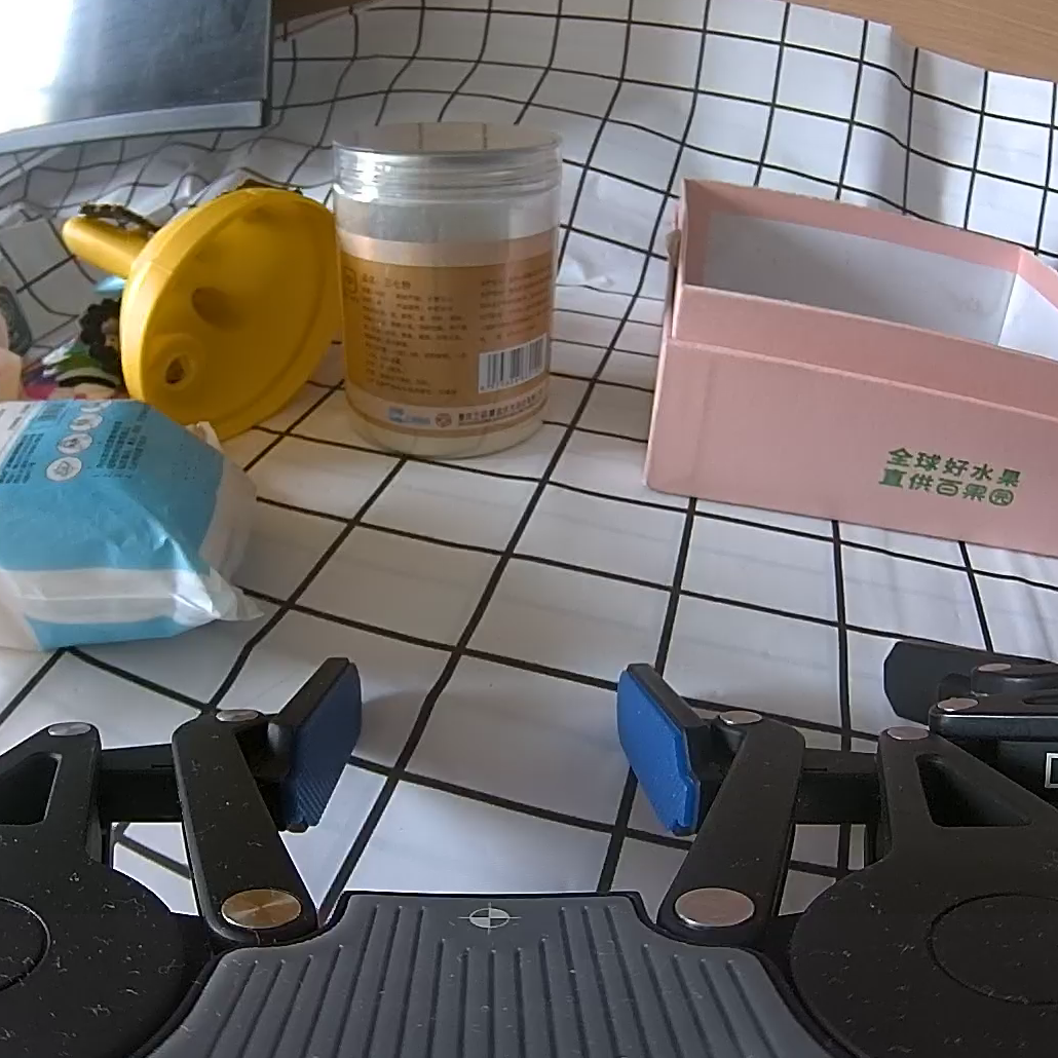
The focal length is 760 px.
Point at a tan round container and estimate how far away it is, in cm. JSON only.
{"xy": [446, 213], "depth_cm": 20.8}
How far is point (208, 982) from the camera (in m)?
0.051
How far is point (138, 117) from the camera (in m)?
0.386
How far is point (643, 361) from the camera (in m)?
0.326
